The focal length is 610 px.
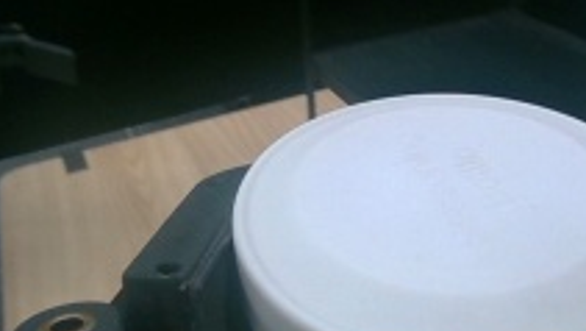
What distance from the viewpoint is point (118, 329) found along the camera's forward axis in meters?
0.070

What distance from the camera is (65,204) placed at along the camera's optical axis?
0.656m

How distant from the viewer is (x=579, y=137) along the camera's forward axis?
0.089 meters

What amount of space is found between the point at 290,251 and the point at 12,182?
2.274 ft

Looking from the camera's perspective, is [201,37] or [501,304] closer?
[501,304]

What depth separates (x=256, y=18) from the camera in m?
1.318

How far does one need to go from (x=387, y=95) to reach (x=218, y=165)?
30.4 cm

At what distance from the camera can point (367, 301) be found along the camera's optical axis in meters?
0.066

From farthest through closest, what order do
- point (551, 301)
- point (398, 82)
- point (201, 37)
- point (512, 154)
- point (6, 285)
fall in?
point (201, 37) → point (6, 285) → point (398, 82) → point (512, 154) → point (551, 301)

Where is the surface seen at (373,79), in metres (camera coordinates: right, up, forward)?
(0.063, 0.066, 0.459)

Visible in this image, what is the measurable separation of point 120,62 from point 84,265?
30.63 inches

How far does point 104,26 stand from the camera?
123.4cm

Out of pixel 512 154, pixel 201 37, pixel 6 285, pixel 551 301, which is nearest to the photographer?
pixel 551 301

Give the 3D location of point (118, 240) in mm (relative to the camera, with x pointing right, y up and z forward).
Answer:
(-160, -70, 595)

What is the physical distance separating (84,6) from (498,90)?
97.9cm

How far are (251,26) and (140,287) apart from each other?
1289mm

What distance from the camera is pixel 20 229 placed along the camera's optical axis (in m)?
0.626

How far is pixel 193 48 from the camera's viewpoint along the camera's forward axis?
1304 millimetres

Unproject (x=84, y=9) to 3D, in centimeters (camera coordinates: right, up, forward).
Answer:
(-38.7, 29.5, 121.1)

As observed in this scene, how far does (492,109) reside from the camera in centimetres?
10.1

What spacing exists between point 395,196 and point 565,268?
24 mm

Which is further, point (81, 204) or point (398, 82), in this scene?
point (81, 204)

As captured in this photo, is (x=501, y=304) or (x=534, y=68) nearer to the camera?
(x=501, y=304)
